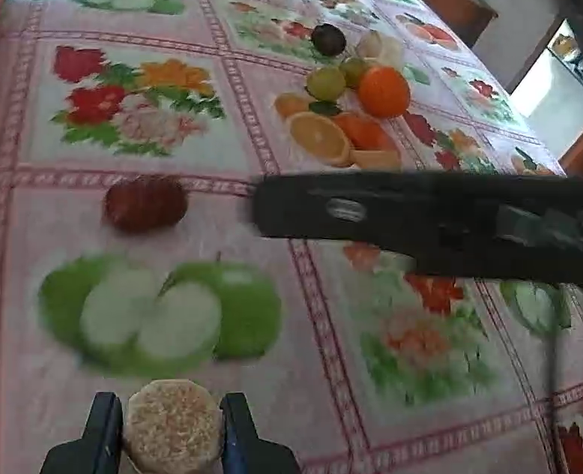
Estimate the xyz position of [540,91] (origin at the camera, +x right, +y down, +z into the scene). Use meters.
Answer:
(0.834, -0.475, 1.297)

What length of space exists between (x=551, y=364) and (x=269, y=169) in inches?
7.88

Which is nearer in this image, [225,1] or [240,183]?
[240,183]

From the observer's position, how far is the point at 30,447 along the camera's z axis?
0.335ft

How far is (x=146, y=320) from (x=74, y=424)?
4.3cm

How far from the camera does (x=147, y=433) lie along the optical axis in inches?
3.70

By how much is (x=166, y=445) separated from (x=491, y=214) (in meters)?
0.084

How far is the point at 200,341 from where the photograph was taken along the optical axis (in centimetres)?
15.0

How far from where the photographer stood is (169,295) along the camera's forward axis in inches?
6.12

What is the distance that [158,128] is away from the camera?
0.208m

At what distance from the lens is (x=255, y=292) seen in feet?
0.567

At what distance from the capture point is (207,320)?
0.156 meters

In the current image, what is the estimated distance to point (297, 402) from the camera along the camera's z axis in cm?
15.2

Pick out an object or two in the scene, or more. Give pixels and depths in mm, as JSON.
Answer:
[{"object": "tablecloth", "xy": [26, 453], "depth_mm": 100}, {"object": "pale cut chunk", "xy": [173, 429], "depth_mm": 96}]

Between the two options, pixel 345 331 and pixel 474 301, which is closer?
pixel 345 331

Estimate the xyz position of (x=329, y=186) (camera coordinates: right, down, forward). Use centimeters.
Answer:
(1.0, -1.3, 12.0)

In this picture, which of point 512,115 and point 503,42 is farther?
point 503,42

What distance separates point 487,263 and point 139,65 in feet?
0.716
